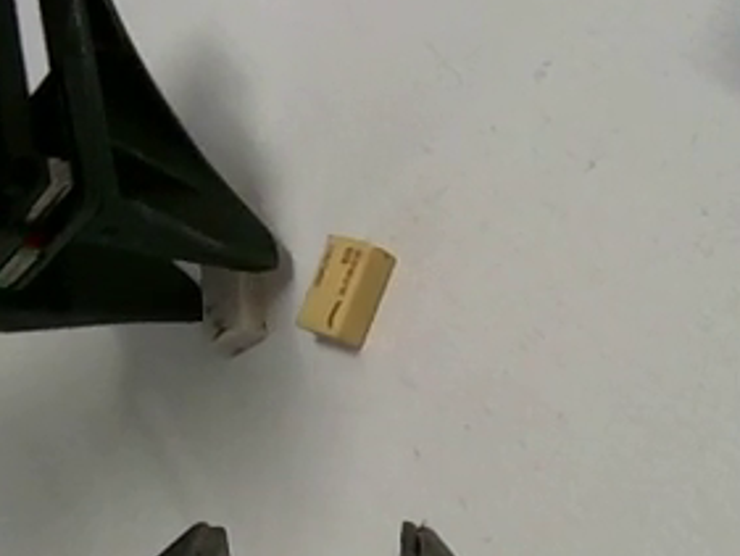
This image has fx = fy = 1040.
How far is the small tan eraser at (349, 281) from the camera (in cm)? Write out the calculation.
True span ≈ 3.2 cm
Endpoints: (328, 337), (365, 244)
Span in the image = √((365 - 328)² + (337 - 244)²) = 100 px
Depth = focal length × true span / span in the image = 1040 × 3.2 / 100 = 33.3 cm
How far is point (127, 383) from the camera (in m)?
0.418
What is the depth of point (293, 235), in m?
0.373
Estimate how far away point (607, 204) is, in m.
0.287
